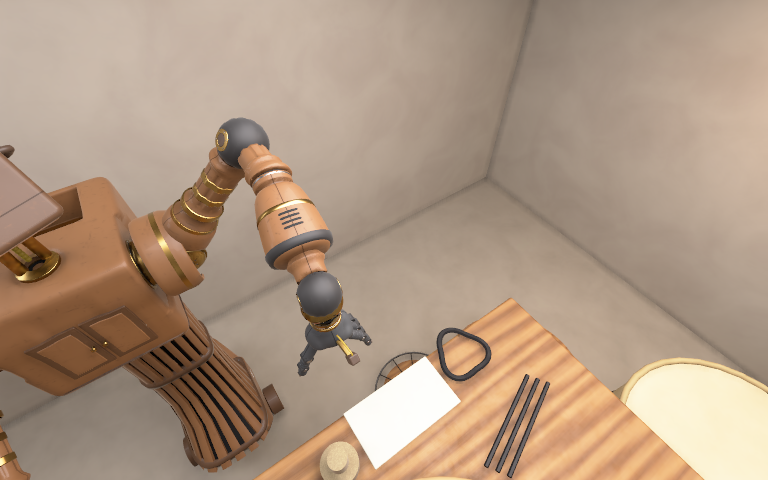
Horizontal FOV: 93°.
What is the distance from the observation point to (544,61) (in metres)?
2.264

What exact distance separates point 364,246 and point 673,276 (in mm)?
1927

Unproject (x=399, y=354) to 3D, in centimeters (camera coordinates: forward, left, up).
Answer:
(214.8, -9.0, -66.7)

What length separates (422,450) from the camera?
119.4cm

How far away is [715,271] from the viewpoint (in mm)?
1981

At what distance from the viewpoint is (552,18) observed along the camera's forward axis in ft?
6.920

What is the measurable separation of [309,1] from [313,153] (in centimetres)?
69.1

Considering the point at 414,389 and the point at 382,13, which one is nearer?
the point at 414,389

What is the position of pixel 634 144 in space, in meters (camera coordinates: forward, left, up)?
(2.040, -1.386, 0.528)

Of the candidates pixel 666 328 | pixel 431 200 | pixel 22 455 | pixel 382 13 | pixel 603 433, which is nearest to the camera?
pixel 603 433

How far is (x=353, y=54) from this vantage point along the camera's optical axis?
170.6 centimetres

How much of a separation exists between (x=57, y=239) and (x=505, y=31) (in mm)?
2340

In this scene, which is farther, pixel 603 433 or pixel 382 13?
pixel 382 13

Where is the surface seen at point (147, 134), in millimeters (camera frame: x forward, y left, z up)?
(1418, 910, 406)

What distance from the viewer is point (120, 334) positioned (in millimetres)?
861

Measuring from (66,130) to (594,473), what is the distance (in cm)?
206.9

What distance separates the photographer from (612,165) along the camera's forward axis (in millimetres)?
2196

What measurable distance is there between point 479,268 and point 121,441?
7.386 feet

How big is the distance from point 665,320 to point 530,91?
5.514ft

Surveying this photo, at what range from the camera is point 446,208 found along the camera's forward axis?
2921mm

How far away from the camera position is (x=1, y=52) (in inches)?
41.67

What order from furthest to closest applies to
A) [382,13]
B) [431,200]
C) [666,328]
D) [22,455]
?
[431,200] > [666,328] > [22,455] > [382,13]

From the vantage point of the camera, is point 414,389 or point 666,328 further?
point 666,328
